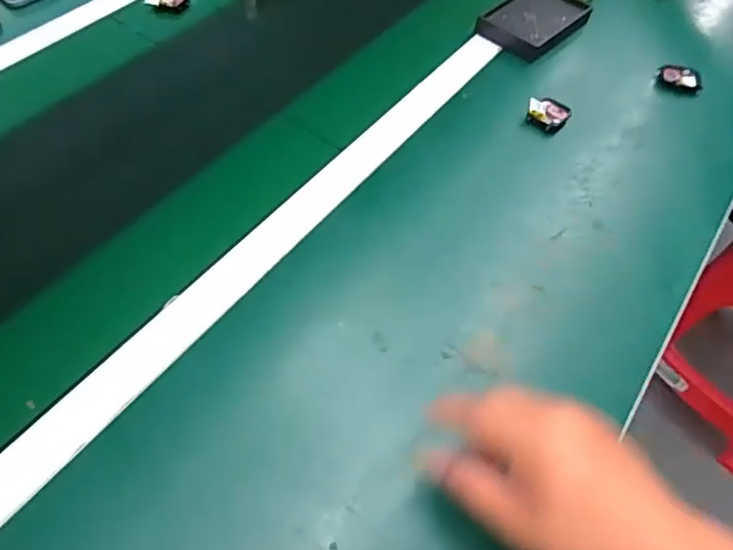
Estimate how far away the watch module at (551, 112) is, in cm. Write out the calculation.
Opposite edges: (529, 100), (566, 122)
Real size: about 4.8 cm
Size in pixels = sqrt((566 - 529)^2 + (122 - 100)^2) = 43 px
Focal length: about 570 px
Distance = focal length * real size / size in pixels = 570 * 4.8 / 43 = 63.6 cm
